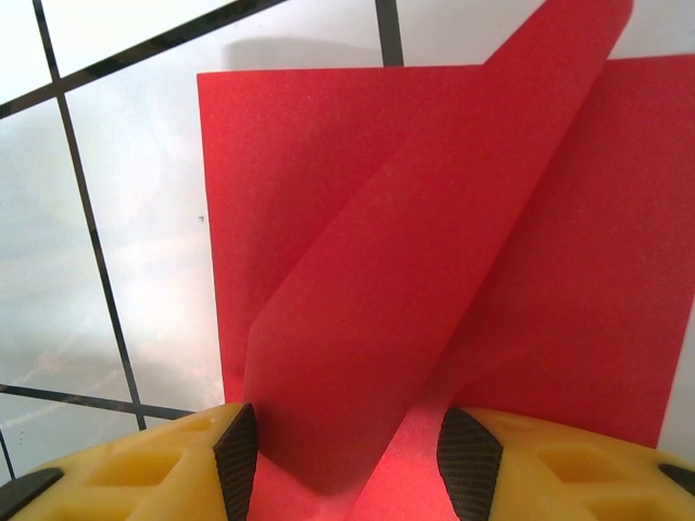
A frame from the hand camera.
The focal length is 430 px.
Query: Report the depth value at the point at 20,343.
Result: 16.3 cm.
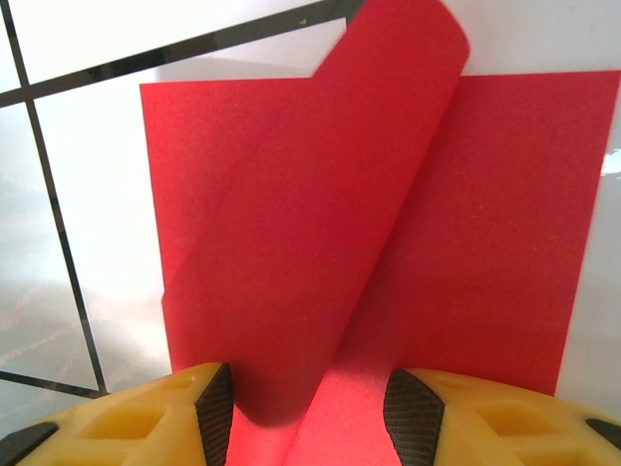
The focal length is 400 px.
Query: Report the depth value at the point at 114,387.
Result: 12.2 cm.
